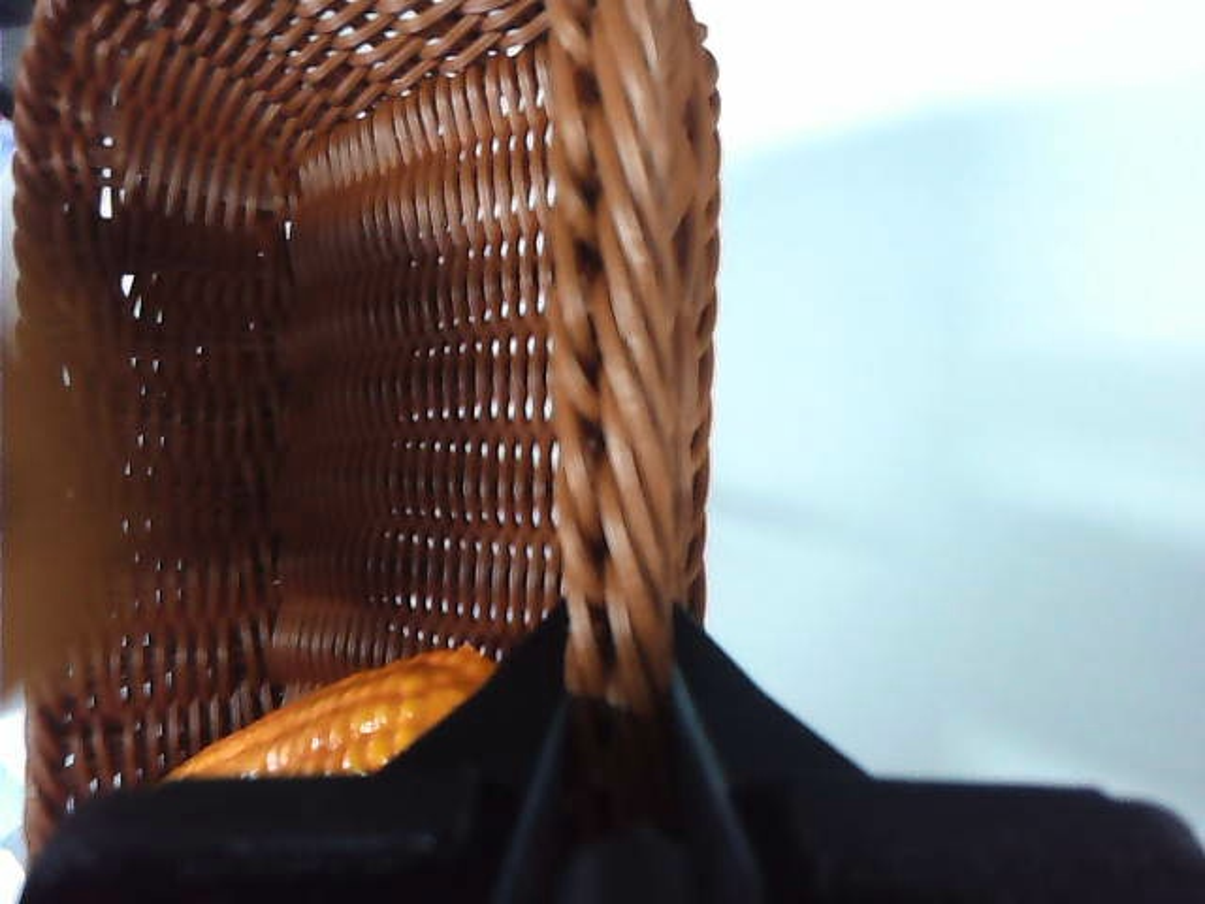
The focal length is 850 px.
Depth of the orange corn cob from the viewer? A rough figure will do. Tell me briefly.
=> The orange corn cob sits about 7 inches away.
